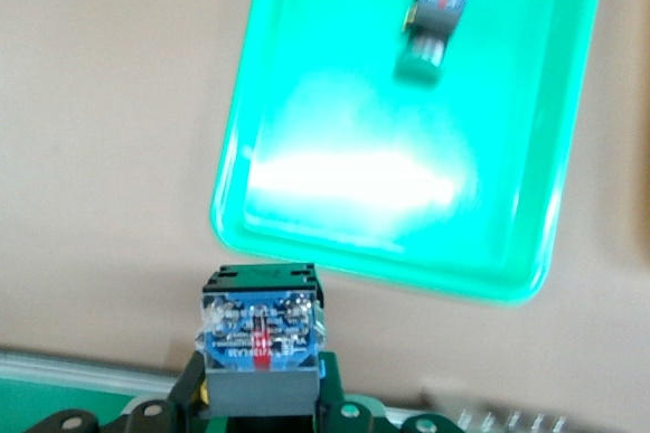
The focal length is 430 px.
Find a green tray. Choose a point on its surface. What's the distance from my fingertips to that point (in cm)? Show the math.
Where the fingertips would meet: at (266, 377), depth ≈ 16.4 cm
Green tray: at (360, 168), depth ≈ 34.5 cm
Ahead = object depth - fingertip depth = 34.5 - 16.4 = 18.1 cm
Right of the fingertips ≈ 6.3 cm
Down from the fingertips ≈ -10.1 cm
Distance = √(ahead² + right² + down²) = √(18.1² + 6.3² + (-10.1)²) = 21.7 cm
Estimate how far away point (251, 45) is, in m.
0.33
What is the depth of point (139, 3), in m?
0.36
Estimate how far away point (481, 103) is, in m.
0.34
